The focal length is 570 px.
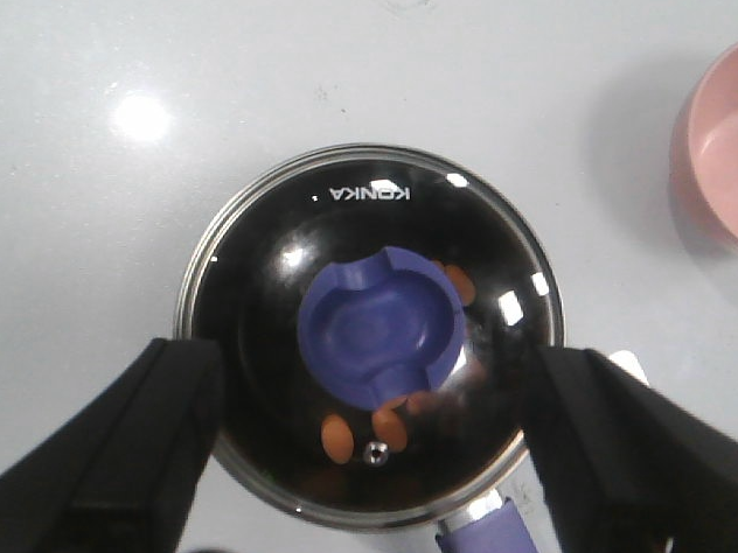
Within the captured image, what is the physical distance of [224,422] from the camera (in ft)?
0.83

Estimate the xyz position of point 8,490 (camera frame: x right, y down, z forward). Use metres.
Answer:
(-0.043, 0.025, 0.070)

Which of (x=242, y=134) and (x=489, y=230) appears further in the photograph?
(x=242, y=134)

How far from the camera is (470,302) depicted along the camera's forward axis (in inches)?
10.04

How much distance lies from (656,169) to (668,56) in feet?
0.25

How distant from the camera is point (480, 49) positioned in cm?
36.3

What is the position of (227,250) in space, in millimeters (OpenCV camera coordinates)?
(-63, -12, 253)

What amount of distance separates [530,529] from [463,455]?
0.12 meters

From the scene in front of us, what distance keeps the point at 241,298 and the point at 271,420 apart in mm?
55

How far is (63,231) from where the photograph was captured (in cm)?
34.1

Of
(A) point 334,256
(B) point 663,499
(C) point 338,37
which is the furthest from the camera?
(C) point 338,37

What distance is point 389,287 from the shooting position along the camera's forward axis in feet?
0.69

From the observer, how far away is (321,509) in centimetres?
24.9

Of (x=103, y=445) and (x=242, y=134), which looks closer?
(x=103, y=445)

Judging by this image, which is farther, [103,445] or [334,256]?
[334,256]

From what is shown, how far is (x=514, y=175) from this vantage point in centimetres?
35.6

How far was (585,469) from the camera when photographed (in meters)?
0.08

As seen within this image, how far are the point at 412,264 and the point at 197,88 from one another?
0.22 m

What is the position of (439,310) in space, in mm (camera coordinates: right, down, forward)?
(26, 13, 210)

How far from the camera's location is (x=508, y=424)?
257 millimetres

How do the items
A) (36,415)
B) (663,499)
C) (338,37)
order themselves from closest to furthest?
(663,499), (36,415), (338,37)

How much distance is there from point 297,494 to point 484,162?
221 mm

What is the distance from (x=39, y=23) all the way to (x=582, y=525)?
405 millimetres
